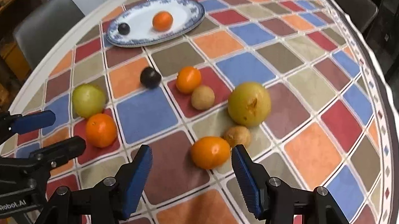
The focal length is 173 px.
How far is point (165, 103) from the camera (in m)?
0.213
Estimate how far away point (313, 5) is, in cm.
38.3
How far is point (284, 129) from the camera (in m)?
0.179
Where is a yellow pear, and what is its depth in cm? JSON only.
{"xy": [248, 104], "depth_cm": 15.5}
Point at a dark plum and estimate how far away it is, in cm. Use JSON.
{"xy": [150, 77], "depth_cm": 21.4}
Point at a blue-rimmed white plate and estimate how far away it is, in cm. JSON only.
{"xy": [186, 27], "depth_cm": 28.7}
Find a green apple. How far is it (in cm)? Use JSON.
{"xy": [88, 100], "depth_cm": 18.1}
